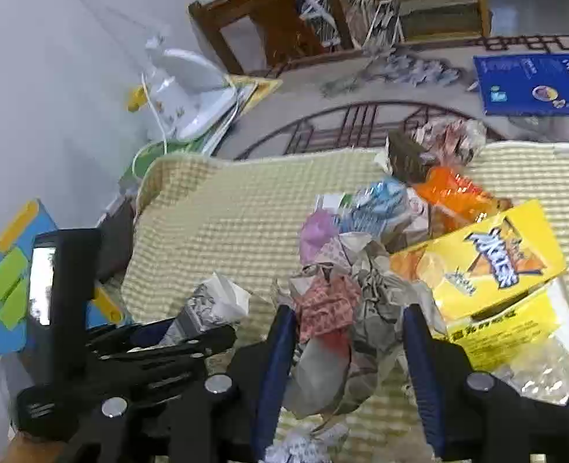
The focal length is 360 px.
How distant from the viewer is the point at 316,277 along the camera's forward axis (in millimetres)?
138

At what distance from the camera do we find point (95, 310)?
0.382 m

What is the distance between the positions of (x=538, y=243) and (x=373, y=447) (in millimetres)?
188

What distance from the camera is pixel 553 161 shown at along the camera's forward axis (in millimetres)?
311

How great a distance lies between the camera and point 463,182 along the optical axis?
0.263 m

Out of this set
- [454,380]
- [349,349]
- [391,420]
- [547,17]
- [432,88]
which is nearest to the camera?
[454,380]

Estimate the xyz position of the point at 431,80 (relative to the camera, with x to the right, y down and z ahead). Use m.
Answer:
(0.229, -0.246, 0.506)

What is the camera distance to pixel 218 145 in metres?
0.606

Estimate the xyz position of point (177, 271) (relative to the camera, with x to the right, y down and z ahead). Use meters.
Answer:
(-0.134, 0.049, 0.430)

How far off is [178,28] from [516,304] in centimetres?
88.0

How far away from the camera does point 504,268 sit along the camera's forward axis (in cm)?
19.7

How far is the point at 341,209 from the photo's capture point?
0.334m

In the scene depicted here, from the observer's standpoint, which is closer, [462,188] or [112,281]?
[462,188]

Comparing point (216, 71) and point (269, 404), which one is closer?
point (269, 404)

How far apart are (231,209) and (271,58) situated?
25.89 inches

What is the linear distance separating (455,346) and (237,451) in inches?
2.57

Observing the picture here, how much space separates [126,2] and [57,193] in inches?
16.56

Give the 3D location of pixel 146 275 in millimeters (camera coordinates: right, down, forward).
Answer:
(-182, 57, 445)

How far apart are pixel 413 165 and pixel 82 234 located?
306 millimetres

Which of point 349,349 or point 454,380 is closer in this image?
point 454,380

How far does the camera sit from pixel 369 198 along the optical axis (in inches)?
11.35

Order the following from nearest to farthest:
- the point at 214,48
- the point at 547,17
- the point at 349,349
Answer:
the point at 349,349 → the point at 214,48 → the point at 547,17

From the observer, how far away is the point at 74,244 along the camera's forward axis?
0.168m
